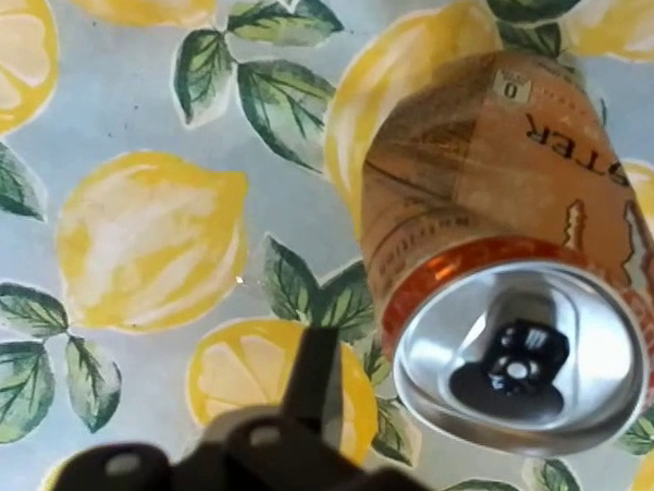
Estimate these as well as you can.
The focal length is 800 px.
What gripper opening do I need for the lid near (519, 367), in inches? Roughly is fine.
approx. 2 in
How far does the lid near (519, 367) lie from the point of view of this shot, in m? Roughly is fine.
approx. 0.16 m
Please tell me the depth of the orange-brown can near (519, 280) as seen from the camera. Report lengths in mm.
approx. 158 mm
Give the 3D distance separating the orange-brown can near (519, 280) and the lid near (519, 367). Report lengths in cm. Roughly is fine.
approx. 2 cm
